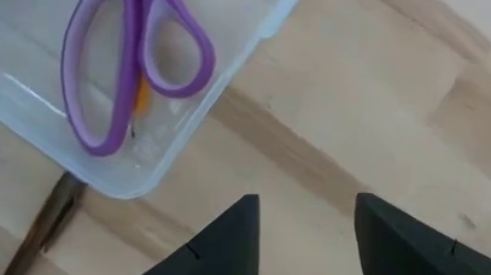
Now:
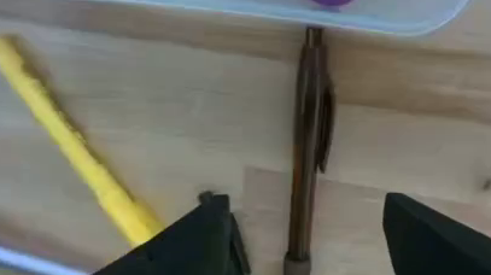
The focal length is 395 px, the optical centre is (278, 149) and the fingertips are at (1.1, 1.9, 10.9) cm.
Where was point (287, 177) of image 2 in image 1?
[18, 243]
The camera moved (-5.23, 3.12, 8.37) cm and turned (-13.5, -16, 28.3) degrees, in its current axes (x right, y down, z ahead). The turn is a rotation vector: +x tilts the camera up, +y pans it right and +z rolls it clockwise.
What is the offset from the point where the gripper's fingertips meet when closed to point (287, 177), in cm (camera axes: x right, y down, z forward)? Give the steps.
Match in image 1: (18, 243)
Lens distortion: small
Corrected for the turn = (18, 243) rotated by (13.5, 16, -28.3) degrees = (200, 216)
Shift in x = 200 − 287 = -87 px
Pixels from centre = 200 − 278 = -78 px
Depth = (focal length × move right − pixels from centre × move ahead) ÷ shift = (395 × (-5.23) − (-78) × 8.37) ÷ (-87) = (-2065.85 − (-652.86)) ÷ (-87) = -1412.99 ÷ (-87) = 16.2 cm
Right of the camera = (x − centre x) × depth ÷ focal length = (287 − 278) × 16.2 ÷ 395 = 0.4 cm
Down from the camera = (y − centre y) × depth ÷ focal length = (177 − 149) × 16.2 ÷ 395 = 1.1 cm
From the fingertips = (right, down, depth) − fingertips = (0.4, 1.1, 16.2) − (1.1, 1.9, 10.9) = (-0.7, -0.8, 5.3) cm
Between the fingers? no
